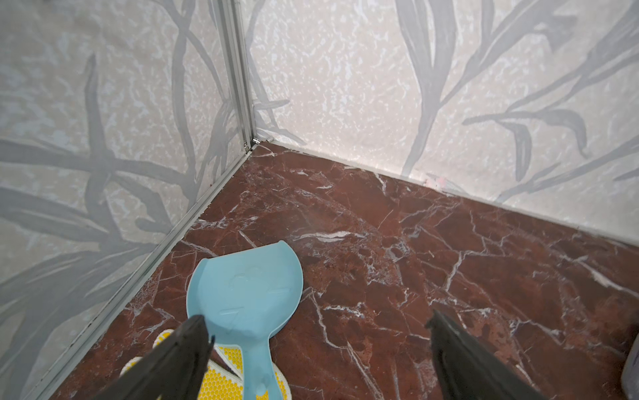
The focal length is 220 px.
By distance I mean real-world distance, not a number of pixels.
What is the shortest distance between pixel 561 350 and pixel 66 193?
0.647 metres

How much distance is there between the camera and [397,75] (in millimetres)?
399

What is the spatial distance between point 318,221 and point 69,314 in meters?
0.354

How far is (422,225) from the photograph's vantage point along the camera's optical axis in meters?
0.412

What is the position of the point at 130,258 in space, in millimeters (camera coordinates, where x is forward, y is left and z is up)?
(351, 296, -87)

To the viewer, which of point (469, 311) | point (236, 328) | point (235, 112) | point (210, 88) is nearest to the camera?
point (236, 328)

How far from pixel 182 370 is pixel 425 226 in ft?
1.352

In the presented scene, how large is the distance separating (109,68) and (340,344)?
0.422 metres

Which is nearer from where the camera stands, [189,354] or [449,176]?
[189,354]

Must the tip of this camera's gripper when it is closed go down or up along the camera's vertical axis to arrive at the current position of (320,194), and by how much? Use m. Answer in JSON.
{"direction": "up", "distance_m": 0.059}

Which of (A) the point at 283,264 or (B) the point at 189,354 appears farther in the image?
(A) the point at 283,264

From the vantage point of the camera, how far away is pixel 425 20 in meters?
0.342

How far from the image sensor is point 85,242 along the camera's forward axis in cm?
28.8

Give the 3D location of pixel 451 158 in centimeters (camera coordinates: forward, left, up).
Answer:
(46.1, -27.2, 7.9)

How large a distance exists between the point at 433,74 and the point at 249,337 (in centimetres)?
46.5

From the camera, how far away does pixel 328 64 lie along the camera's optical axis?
42.0cm

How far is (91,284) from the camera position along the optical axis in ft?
1.002

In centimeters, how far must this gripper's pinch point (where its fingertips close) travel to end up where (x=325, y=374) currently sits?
21.8

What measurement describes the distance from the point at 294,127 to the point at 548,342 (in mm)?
549

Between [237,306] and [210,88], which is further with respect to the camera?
[210,88]

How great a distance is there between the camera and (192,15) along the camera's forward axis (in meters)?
0.352

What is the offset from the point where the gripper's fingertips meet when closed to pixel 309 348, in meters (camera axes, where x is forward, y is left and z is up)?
(0.181, 0.012, -0.122)

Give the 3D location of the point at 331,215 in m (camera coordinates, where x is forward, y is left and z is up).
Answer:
(0.411, -0.023, -0.028)

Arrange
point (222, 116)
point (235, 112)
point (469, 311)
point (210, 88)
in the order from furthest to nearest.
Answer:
point (235, 112), point (222, 116), point (210, 88), point (469, 311)

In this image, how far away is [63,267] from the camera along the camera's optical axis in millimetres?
271

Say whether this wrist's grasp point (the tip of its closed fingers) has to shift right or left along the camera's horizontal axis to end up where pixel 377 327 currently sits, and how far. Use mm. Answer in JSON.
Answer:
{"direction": "right", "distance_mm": 77}

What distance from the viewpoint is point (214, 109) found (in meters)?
0.446
